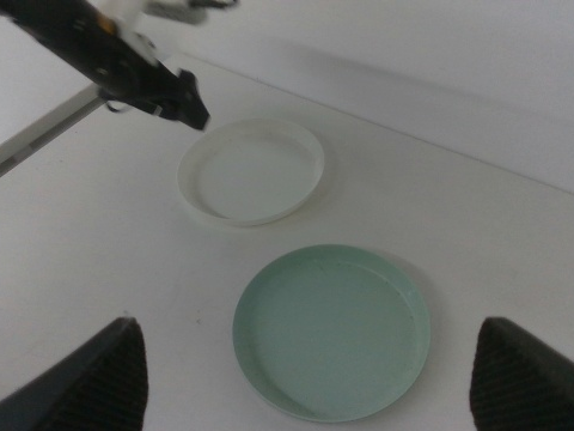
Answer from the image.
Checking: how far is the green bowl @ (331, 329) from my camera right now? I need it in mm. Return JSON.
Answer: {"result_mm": 526}
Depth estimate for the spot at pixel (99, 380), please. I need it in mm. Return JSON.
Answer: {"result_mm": 92}
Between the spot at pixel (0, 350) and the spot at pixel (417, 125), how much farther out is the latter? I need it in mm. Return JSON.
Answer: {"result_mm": 148}
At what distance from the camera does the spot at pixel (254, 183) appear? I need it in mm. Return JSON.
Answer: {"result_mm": 672}
